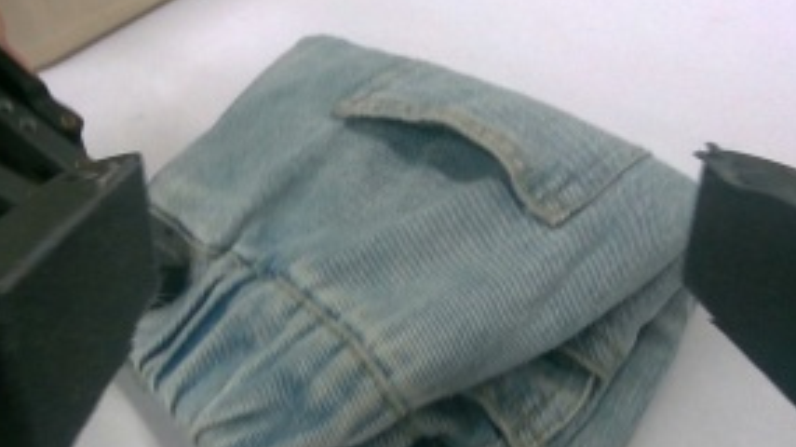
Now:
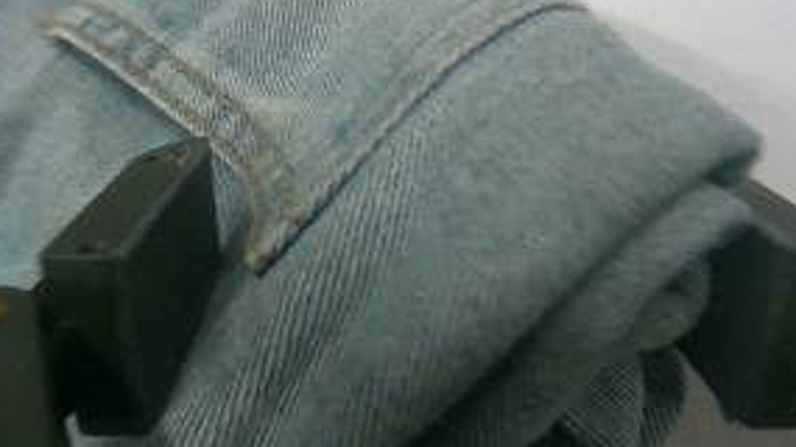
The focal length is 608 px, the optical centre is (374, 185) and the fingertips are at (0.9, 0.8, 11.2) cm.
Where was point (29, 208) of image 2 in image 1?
[327, 206]
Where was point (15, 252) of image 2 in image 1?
[310, 231]
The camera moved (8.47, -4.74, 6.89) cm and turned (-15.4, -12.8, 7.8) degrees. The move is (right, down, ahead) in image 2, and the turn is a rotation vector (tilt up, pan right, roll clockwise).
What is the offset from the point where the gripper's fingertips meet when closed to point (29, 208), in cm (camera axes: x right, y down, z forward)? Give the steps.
Match in image 1: (327, 206)
Lens distortion: small
With the camera's turn undone = (327, 206) rotated by (15.4, 12.8, -7.8) degrees = (456, 36)
Parallax in x = 456 - 29 = 427 px
Pixels from centre = 456 - 374 = 82 px
Depth = (focal length × move right - pixels from centre × move ahead) / parallax = (608 × 8.47 - 82 × 6.89) / 427 = (5149.76 - 564.98) / 427 = 4584.78 / 427 = 10.7 cm
Right of the camera = (x - centre x) × depth / focal length = (29 - 374) × 10.7 / 608 = -6.1 cm
Down from the camera = (y - centre y) × depth / focal length = (208 - 185) × 10.7 / 608 = 0.4 cm
From the fingertips = (right, down, depth) - fingertips = (-6.1, 0.4, 10.7) - (0.9, 0.8, 11.2) = (-7.0, -0.4, -0.5) cm
Would the fingertips close on that exact spot? no
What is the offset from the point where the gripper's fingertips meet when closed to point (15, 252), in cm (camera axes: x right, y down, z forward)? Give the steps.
Match in image 1: (310, 231)
Lens distortion: small
With the camera's turn undone = (310, 231) rotated by (15.4, 12.8, -7.8) degrees = (442, 65)
Parallax in x = 442 - 15 = 427 px
Pixels from centre = 442 - 374 = 68 px
Depth = (focal length × move right - pixels from centre × move ahead) / parallax = (608 × 8.47 - 68 × 6.89) / 427 = (5149.76 - 468.52) / 427 = 4681.24 / 427 = 11.0 cm
Right of the camera = (x - centre x) × depth / focal length = (15 - 374) × 11.0 / 608 = -6.5 cm
Down from the camera = (y - centre y) × depth / focal length = (252 - 185) × 11.0 / 608 = 1.2 cm
From the fingertips = (right, down, depth) - fingertips = (-6.5, 1.2, 11.0) - (0.9, 0.8, 11.2) = (-7.4, 0.4, -0.2) cm
Would the fingertips close on that exact spot? no
